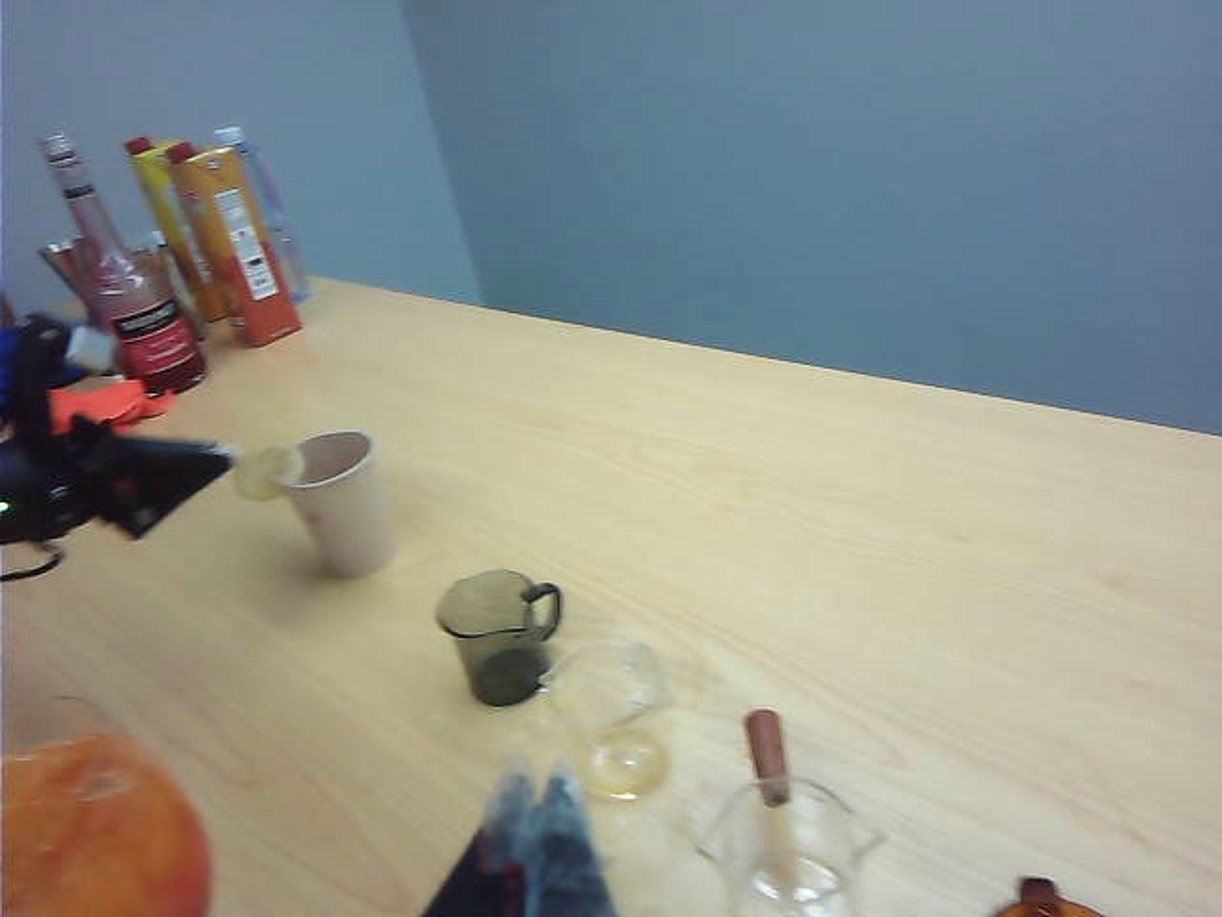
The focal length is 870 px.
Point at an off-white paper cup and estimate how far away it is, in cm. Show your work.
Position in the image: (337, 495)
Opposite edges: (319, 434), (355, 576)
Size in the image = √((355 - 319)² + (576 - 434)²) = 146 px
Physical size ≈ 11.0 cm
Distance = focal length × physical size / size in the image = 870 × 11.0 / 146 = 65.5 cm
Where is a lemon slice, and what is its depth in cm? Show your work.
Position in the image: (260, 469)
Opposite edges: (261, 449), (277, 496)
Size in the image = √((277 - 261)² + (496 - 449)²) = 50 px
Physical size ≈ 3.5 cm
Distance = focal length × physical size / size in the image = 870 × 3.5 / 50 = 60.9 cm
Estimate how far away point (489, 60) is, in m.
2.013
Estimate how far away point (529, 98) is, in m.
2.009
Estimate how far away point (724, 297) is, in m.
2.008
